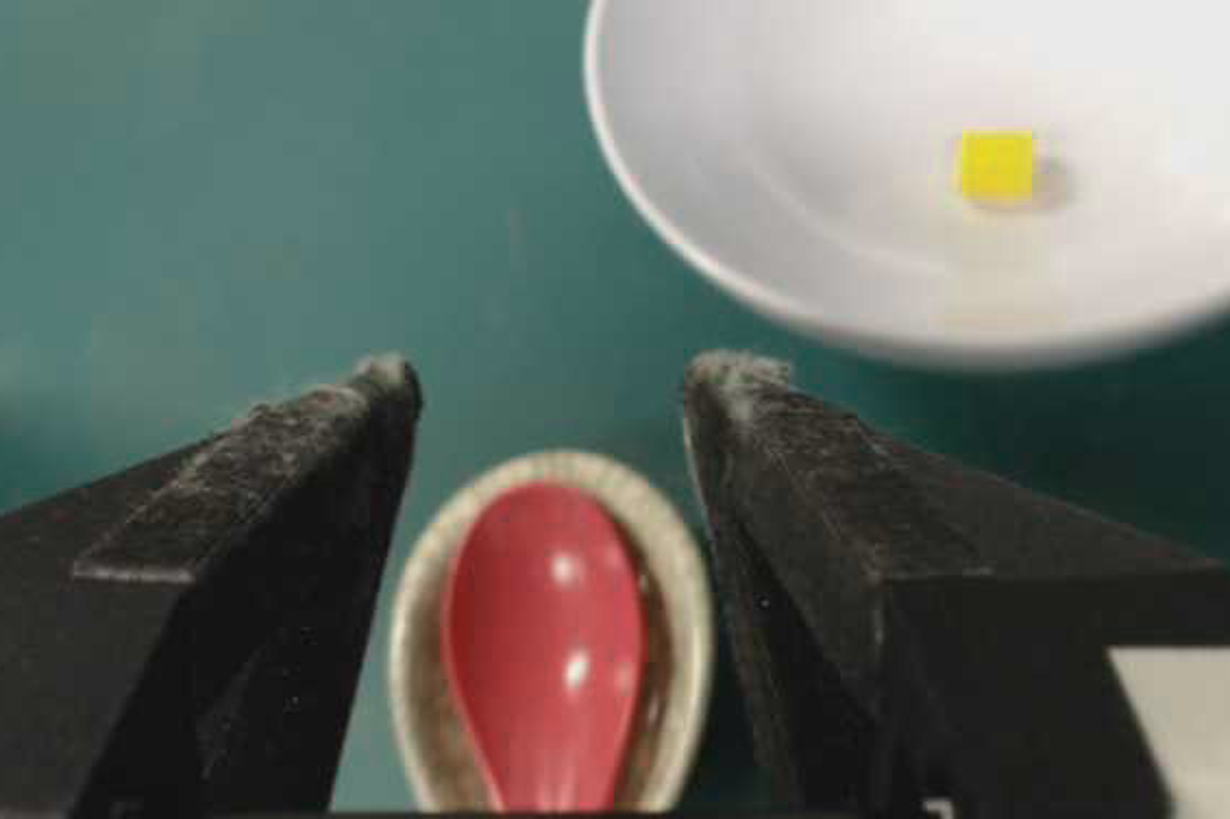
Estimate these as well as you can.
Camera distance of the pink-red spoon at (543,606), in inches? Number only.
10.6

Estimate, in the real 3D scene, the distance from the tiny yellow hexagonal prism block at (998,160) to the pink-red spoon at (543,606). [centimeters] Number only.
13.1

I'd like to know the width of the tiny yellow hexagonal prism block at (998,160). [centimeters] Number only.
1.5

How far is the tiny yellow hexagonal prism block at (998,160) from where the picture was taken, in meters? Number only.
0.294

